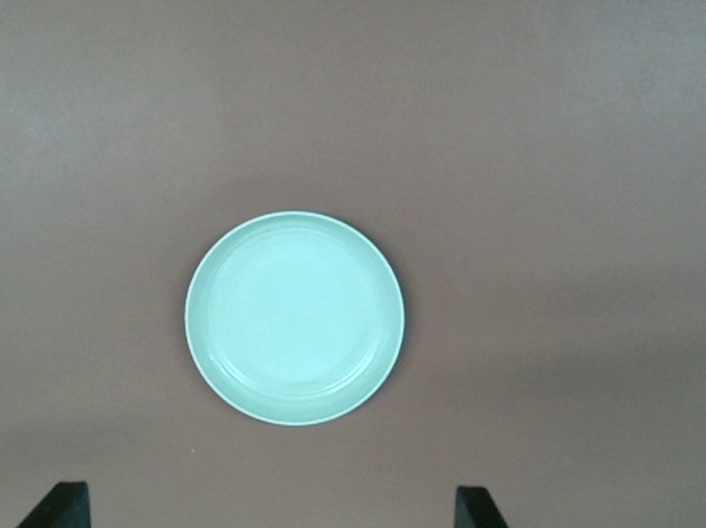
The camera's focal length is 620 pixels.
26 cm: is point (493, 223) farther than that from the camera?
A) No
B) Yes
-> B
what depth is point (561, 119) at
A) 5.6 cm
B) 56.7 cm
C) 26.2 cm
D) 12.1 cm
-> B
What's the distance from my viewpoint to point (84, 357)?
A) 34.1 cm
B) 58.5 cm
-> B
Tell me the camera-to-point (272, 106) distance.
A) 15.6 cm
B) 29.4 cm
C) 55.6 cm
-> C
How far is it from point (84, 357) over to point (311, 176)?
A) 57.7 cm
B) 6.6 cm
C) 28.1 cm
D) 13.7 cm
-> C
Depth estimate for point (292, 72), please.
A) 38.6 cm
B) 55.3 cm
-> B
